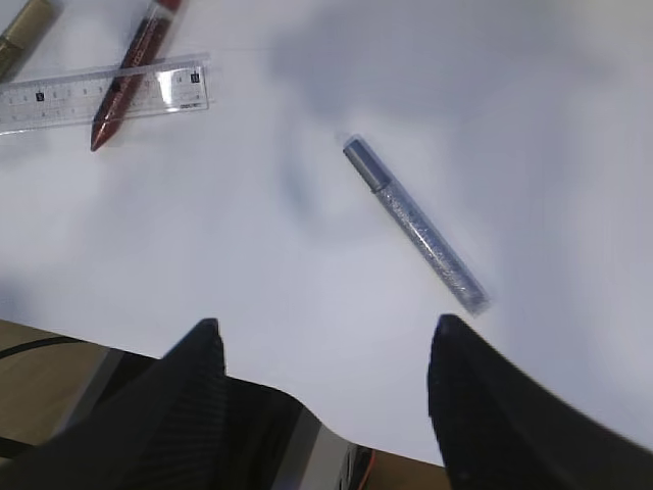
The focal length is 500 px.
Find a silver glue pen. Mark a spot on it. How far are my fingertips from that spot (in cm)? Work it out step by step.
Where the fingertips would meet: pixel (323, 331), depth ≈ 12.1 cm
Silver glue pen: pixel (417, 227), depth ≈ 29.8 cm
Forward = object depth − fingertip depth = 29.8 − 12.1 = 17.7 cm
Right of the fingertips ≈ 5.4 cm
Down from the fingertips ≈ -2.5 cm
Total distance = √(forward² + right² + down²) = √(17.7² + 5.4² + (-2.5)²) = 18.7 cm
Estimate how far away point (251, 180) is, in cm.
31.6
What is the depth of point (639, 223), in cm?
29.2
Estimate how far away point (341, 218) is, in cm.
31.4
